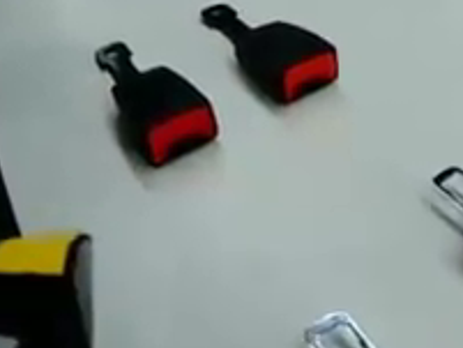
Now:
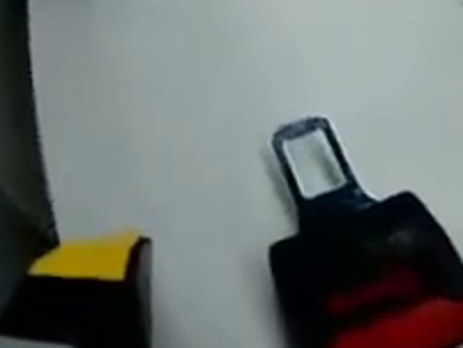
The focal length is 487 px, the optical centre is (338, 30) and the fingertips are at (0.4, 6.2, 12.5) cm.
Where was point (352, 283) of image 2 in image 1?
out of view
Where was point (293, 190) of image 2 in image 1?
out of view
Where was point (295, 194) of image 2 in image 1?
out of view
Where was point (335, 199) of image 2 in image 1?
out of view
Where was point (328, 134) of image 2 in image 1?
[350, 326]
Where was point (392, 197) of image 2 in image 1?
out of view
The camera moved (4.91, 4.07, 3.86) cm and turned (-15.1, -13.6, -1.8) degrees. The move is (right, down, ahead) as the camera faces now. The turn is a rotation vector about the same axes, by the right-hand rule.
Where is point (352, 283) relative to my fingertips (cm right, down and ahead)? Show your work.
Same point in image 1: out of view, so can't triangulate
Depth ≈ 10.9 cm
Right of the camera ≈ 0.4 cm
Down from the camera ≈ 6.2 cm
From the fingertips = (right, down, depth) - fingertips = (0.4, 6.2, 10.9) - (0.4, 6.2, 12.5) = (0.0, 0.0, -1.6) cm
Between the fingers? yes
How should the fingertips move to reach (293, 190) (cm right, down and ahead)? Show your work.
Same point in image 1: out of view, so can't triangulate
Depth ≈ 14.9 cm
Right of the camera ≈ -1.4 cm
Down from the camera ≈ 5.1 cm
From the fingertips = (right, down, depth) - fingertips = (-1.4, 5.1, 14.9) - (0.4, 6.2, 12.5) = (-1.8, -1.1, 2.4) cm
Between the fingers? no
